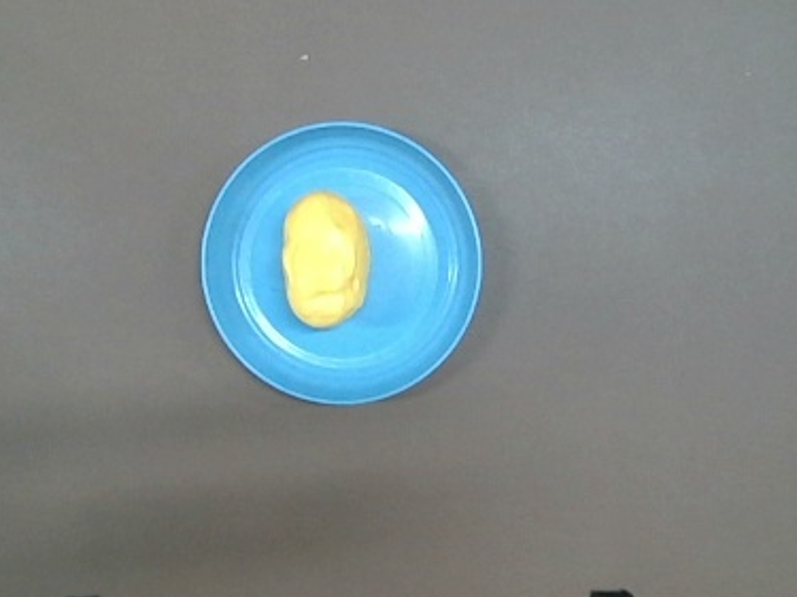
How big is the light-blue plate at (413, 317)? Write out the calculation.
Physical size ~ 19.8 cm
Edges: (243, 164), (441, 362)
Apparent size = sqrt((441 - 243)**2 + (362 - 164)**2) = 280 px
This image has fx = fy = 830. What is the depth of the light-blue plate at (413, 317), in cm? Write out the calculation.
Distance from the camera = focal length * physical size / apparent size = 830 * 19.8 / 280 = 58.7 cm
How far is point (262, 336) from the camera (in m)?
0.59
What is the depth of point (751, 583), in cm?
59.4
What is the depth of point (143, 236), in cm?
60.6
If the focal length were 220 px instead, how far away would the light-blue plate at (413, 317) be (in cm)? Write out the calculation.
Distance from the camera = focal length * physical size / apparent size = 220 * 19.8 / 280 = 15.6 cm
